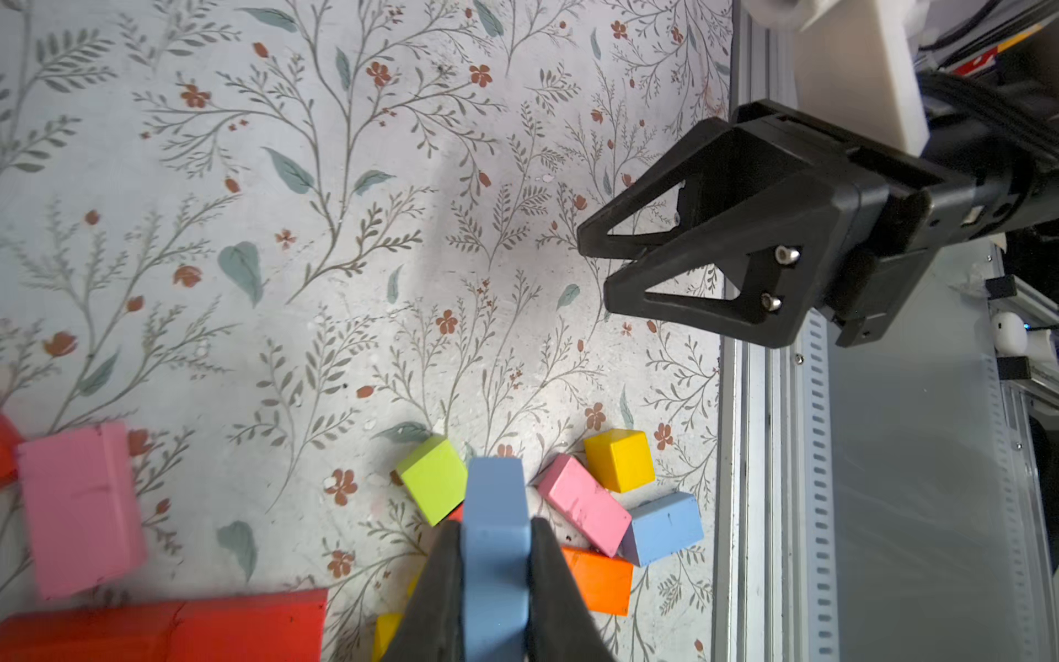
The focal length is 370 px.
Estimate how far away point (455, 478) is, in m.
0.186
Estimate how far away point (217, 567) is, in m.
0.169
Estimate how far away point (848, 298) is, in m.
0.131
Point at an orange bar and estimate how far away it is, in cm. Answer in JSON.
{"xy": [601, 575], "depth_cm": 22.8}
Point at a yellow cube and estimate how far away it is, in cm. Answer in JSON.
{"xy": [615, 451], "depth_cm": 22.8}
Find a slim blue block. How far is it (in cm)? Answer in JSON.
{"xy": [494, 543], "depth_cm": 7.2}
